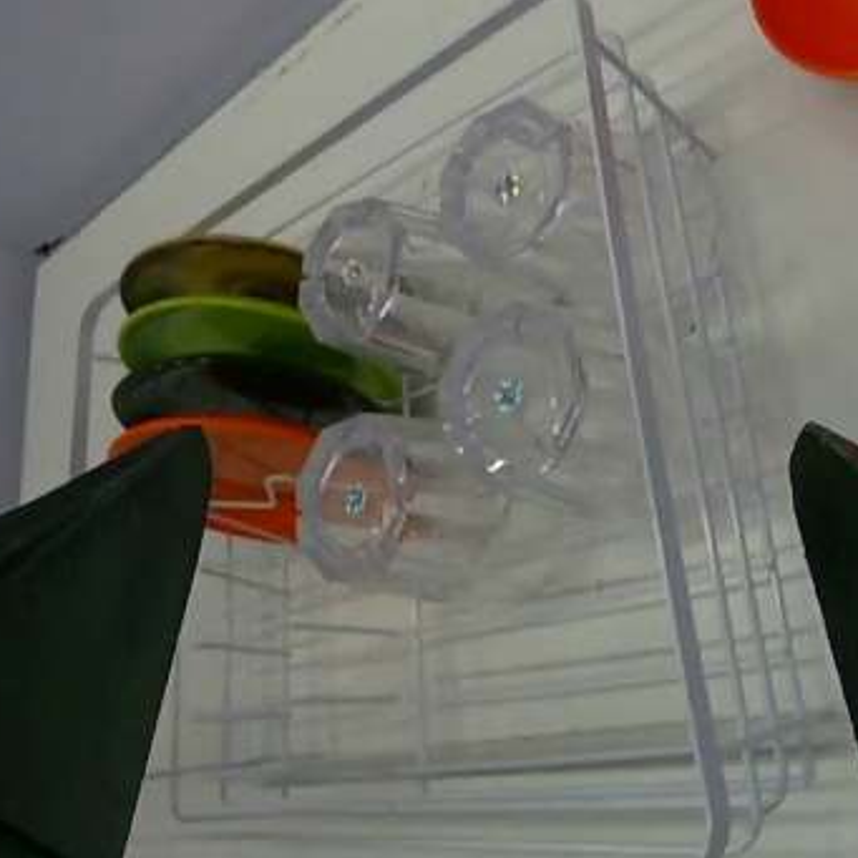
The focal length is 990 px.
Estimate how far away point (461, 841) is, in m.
0.445
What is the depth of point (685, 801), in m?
0.387
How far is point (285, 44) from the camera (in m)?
0.774
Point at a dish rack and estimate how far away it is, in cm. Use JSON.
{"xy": [610, 728], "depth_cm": 41.8}
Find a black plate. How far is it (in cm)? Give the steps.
Position in the image: (227, 383)
Edge pixels: (114, 390), (358, 393)
Apparent span = √((358 - 114)² + (393 - 390)²) = 244 px
Real span ≈ 12.6 cm
Depth = focal length · real span / apparent span = 990 · 12.6 / 244 = 51.1 cm
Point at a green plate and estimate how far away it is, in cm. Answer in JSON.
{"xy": [172, 328], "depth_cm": 48.0}
